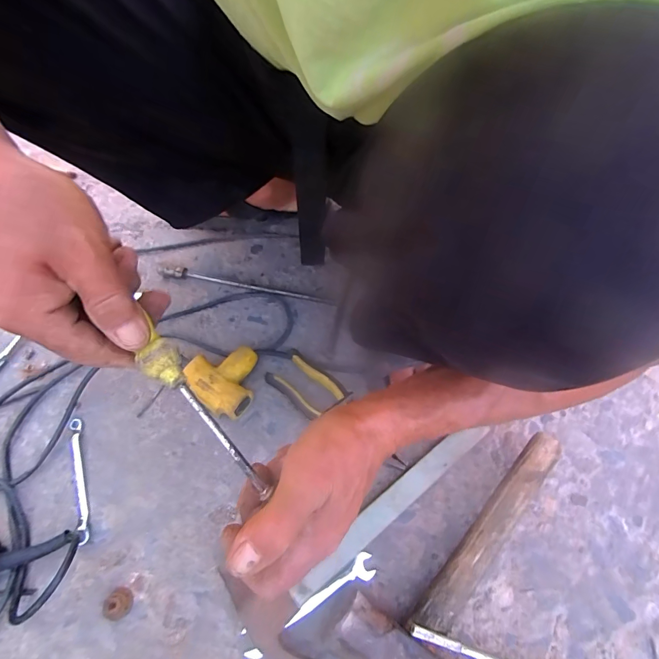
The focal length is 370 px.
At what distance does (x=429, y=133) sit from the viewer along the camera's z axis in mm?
275

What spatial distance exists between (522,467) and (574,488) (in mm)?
98

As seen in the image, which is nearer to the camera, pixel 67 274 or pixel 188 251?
pixel 67 274

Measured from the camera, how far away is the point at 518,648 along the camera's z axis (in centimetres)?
36.0

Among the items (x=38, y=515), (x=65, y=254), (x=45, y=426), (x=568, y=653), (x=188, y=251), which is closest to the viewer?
(x=65, y=254)

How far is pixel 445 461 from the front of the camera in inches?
16.77

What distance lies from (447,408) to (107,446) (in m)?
0.401

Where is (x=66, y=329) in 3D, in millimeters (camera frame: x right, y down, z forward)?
(-144, 0, 204)

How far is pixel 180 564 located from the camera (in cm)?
38.8

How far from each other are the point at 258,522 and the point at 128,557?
0.287 metres

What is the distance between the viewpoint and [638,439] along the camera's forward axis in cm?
46.5

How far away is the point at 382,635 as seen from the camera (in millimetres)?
320

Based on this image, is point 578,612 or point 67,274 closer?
point 67,274

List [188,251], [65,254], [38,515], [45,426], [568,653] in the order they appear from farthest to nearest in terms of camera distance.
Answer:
[188,251], [45,426], [38,515], [568,653], [65,254]

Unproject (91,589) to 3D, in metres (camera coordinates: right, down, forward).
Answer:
(-0.238, 0.260, 0.371)

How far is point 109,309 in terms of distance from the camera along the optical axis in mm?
205

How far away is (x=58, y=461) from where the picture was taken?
42.9 centimetres

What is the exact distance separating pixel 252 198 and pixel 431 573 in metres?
0.523

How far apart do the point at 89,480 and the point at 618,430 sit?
0.640 meters

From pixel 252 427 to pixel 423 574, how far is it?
244mm

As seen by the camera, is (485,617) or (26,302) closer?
(26,302)

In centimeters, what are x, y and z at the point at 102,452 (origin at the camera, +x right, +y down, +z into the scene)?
(-26.7, 14.5, 43.7)

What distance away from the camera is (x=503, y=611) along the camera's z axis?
1.233ft
